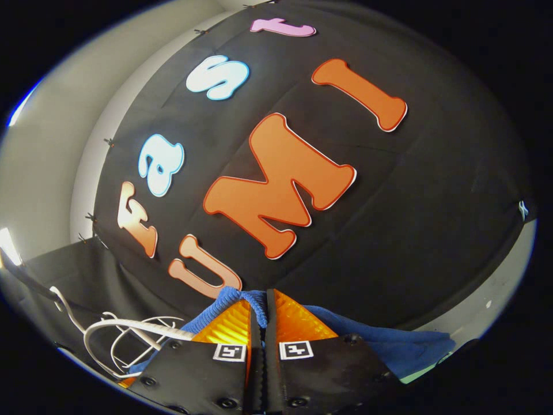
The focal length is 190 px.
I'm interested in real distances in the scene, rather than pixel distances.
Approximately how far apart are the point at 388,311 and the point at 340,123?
2.680 ft

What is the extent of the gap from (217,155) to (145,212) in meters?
0.42

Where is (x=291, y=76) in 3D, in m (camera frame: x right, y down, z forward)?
(0.055, -0.436, 0.411)

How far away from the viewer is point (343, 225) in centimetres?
48.0

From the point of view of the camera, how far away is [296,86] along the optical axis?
416 millimetres

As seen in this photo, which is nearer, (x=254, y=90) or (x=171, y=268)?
(x=254, y=90)

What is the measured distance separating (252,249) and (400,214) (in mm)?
458

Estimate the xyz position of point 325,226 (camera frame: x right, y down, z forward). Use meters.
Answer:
(0.134, 0.059, 0.488)

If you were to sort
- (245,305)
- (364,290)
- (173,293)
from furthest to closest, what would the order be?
(173,293)
(364,290)
(245,305)

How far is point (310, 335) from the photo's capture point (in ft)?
0.24

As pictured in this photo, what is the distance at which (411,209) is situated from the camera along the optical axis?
43.5 cm

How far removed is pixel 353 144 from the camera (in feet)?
1.39

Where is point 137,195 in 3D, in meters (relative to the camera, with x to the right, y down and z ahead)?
(-0.570, -0.063, 0.603)

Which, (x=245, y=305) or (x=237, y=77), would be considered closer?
(x=245, y=305)

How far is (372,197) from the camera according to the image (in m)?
0.45

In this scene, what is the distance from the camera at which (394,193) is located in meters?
0.43

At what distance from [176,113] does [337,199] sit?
2.065 feet

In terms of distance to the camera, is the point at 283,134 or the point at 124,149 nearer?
the point at 283,134

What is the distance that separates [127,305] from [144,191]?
2.293 feet

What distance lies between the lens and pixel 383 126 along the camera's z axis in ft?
1.29

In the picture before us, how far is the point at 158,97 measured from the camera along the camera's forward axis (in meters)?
0.52

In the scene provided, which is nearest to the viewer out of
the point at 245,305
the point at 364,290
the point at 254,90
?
the point at 245,305

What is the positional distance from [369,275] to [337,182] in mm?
360
